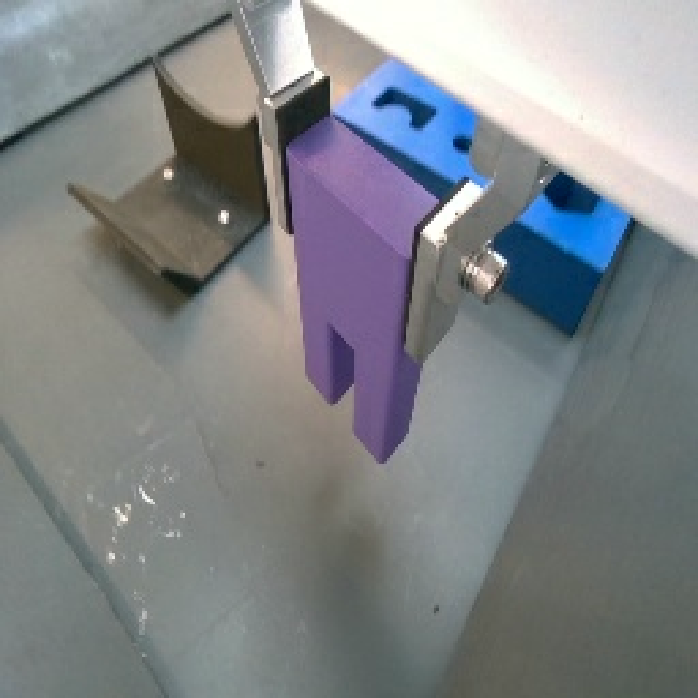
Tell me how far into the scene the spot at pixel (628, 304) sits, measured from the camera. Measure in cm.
about 28.7cm
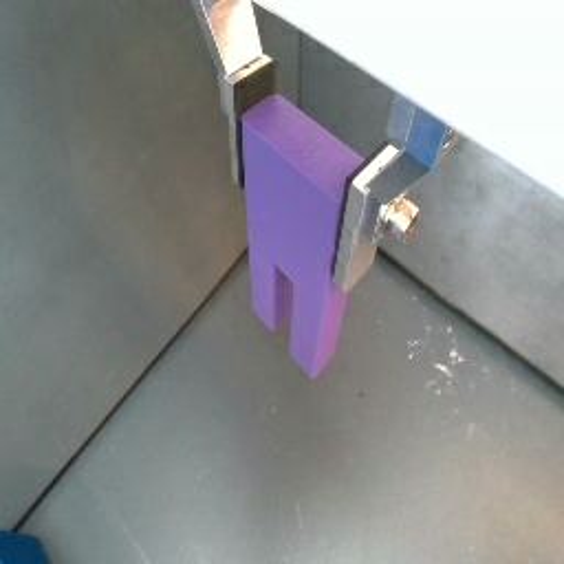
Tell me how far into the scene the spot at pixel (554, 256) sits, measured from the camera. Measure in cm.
about 25.3cm
